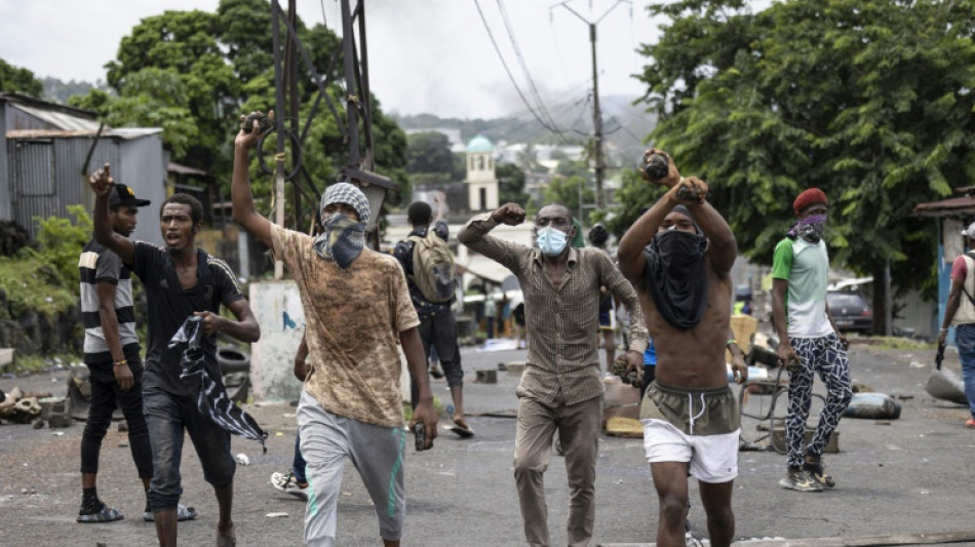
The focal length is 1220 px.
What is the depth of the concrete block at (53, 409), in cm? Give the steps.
Edges: (38, 403), (68, 403)
True size ≈ 30.9 cm
Size in the image = 68 - 38 = 30 px
Distance = focal length · true size / size in the image = 1220 · 30.9 / 30 = 1256.6 cm
